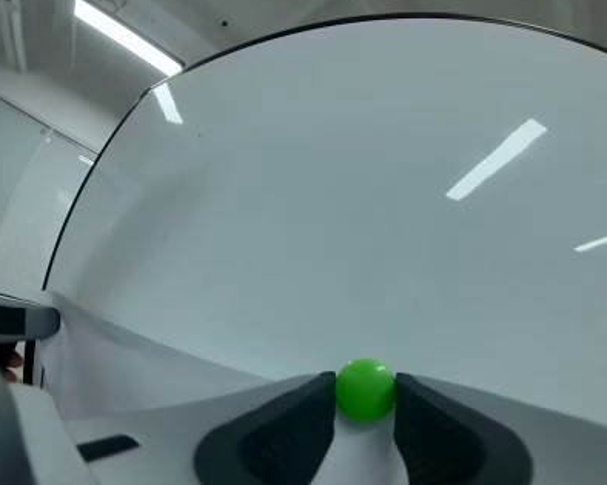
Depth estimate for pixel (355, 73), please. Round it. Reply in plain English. Pixel (355, 73) lies at roughly 22 cm from the camera.
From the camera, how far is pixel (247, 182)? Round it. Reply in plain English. The camera is separated from pixel (247, 182) by 20 cm.
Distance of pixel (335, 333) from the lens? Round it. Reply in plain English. Along the camera's viewing axis, pixel (335, 333) is 12 cm out.
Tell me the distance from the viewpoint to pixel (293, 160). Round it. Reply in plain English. From the viewpoint of this photo, pixel (293, 160) is 19 cm away.
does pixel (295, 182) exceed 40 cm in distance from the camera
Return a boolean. False
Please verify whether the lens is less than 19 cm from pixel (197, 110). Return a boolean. False
